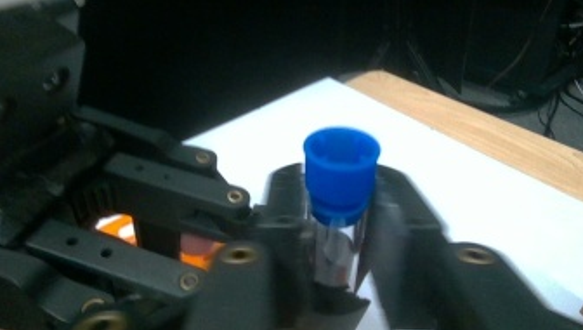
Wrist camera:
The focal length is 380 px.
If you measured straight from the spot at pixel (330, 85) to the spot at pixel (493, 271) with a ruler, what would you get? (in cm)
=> ~51.8 cm
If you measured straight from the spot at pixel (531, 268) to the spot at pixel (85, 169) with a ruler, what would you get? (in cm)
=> ~30.5 cm
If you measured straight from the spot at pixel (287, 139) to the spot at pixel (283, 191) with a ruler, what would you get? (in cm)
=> ~38.8 cm
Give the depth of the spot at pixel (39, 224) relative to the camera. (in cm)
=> ~10.7 cm
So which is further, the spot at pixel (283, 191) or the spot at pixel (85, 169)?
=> The spot at pixel (85, 169)
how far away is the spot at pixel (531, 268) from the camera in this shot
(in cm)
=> ~28.0 cm
